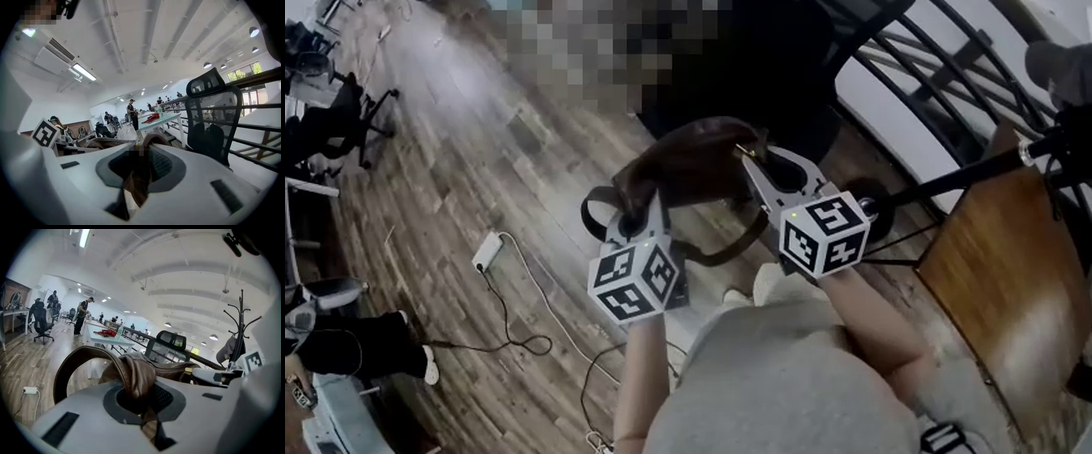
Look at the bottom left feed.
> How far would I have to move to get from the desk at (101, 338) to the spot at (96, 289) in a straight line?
Straight line: 3.07m.
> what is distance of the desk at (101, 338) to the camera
The depth is 0.87m.
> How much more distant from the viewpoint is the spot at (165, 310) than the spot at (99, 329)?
The gap is 3.44m.
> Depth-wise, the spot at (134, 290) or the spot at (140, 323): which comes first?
The spot at (134, 290), I think.
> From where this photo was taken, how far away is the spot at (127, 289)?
The depth is 3.11m.
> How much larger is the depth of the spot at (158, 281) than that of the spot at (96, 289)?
Roughly 0.35m.
